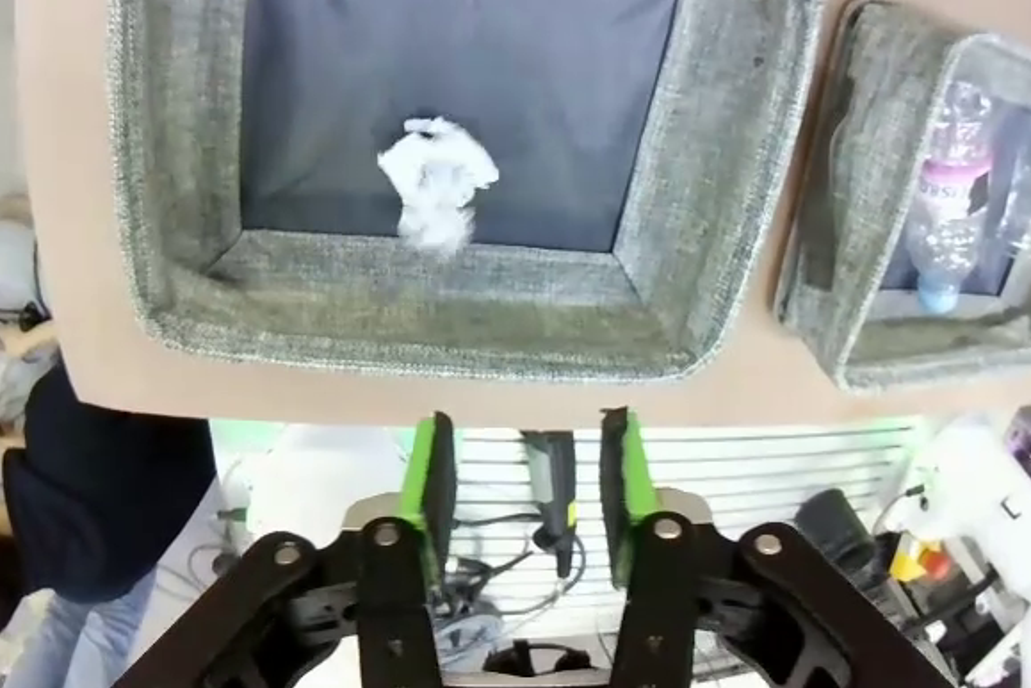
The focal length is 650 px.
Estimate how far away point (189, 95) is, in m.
0.280
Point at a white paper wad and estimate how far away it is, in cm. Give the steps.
Pixel: (438, 180)
Edges: (404, 239), (457, 124)
Span in pixels = √((457 - 404)² + (239 - 124)²) = 127 px
Actual span ≈ 6.4 cm
Distance = focal length × actual span / span in pixels = 650 × 6.4 / 127 = 32.8 cm
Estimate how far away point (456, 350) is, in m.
0.315
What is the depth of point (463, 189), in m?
0.311
